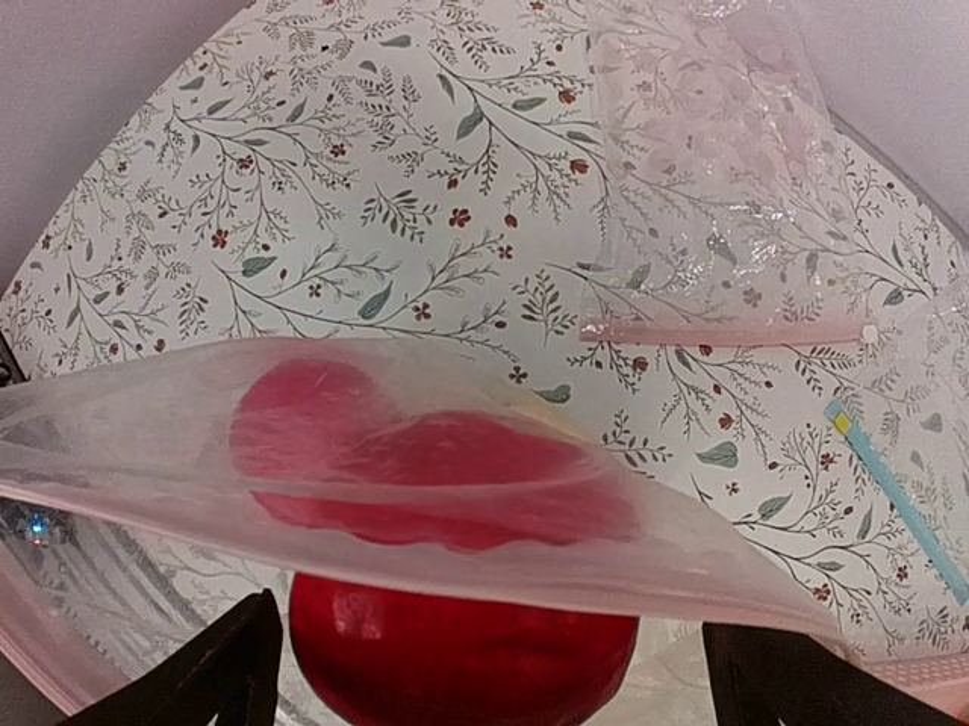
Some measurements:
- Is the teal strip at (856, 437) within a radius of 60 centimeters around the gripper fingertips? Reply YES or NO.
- YES
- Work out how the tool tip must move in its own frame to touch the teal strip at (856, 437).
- right by 29.6 centimeters, down by 11.3 centimeters, forward by 21.6 centimeters
